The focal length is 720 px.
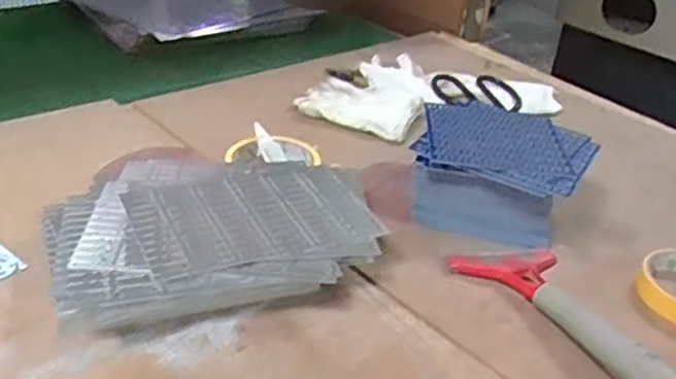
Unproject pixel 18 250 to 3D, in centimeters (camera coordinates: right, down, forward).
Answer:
(-25.9, 5.0, 58.3)

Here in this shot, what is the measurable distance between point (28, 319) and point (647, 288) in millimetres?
480

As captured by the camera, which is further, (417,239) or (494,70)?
(494,70)

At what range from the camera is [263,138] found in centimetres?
73.5

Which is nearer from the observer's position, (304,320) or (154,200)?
(304,320)

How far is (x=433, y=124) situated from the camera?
2.315 feet

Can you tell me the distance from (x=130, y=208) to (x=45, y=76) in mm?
518

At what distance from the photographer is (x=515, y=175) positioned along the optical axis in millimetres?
628

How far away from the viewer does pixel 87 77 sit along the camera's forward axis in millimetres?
1009

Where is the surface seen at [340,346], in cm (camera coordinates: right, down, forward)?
(0.2, 11.3, 51.6)

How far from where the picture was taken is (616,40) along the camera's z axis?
2.116 meters

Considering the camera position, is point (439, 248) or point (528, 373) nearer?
point (528, 373)

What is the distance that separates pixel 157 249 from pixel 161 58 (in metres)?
0.592

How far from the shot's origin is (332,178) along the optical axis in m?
0.653

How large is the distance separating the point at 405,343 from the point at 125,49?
77.8cm

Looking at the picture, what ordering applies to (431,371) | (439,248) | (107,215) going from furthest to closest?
(439,248), (107,215), (431,371)

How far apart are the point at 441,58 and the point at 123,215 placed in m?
0.703

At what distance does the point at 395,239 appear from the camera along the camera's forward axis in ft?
2.051

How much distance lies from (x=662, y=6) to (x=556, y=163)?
167.9 cm

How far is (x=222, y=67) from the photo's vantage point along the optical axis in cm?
106.3

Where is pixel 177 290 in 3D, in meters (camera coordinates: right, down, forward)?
(-0.112, 0.071, 0.505)

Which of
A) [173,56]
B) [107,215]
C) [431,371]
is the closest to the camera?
[431,371]

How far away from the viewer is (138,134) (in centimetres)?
76.6
